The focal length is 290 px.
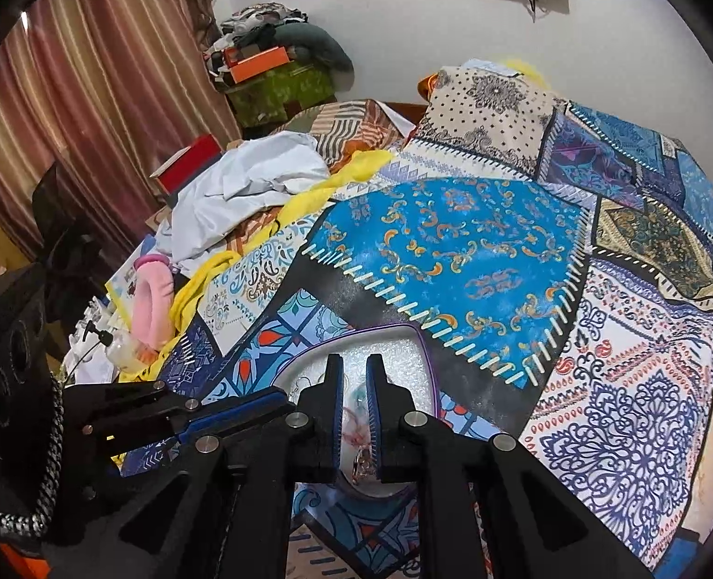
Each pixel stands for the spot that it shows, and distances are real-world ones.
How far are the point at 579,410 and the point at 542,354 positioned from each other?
4.8 cm

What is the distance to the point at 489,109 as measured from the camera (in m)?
0.370

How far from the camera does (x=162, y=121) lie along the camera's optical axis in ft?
3.652

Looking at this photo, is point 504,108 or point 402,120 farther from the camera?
point 402,120

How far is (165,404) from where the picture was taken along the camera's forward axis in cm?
11.0

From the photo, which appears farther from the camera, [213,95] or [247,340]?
[213,95]

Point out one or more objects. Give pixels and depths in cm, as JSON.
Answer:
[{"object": "pink cloth", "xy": [153, 298], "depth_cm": 47.3}]

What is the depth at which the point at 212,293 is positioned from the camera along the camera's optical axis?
30.3cm

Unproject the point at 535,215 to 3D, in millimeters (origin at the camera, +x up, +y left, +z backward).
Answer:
(76, -183, -246)

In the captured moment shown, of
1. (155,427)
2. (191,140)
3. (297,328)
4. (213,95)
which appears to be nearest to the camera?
(155,427)

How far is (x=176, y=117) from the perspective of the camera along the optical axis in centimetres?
115.7

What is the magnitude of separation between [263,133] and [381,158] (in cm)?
128.0

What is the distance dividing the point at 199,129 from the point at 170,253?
1.175m

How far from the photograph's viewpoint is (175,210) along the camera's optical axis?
64.6 centimetres

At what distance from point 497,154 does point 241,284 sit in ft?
1.318

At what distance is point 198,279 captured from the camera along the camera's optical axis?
1.575 ft

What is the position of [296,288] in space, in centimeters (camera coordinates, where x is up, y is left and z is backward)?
(0.1, 4.9, -23.0)

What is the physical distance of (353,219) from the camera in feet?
0.807
